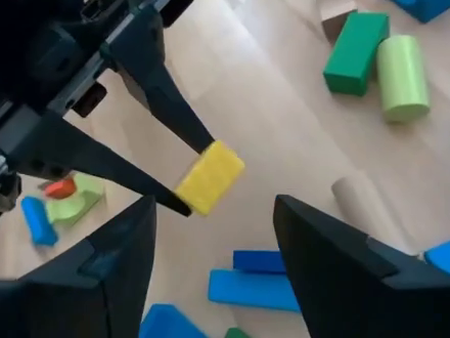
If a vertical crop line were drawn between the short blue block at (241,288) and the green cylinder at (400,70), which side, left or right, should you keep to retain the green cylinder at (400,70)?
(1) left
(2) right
(2) right

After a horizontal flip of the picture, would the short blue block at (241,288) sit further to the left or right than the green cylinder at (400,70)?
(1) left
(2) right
(2) right

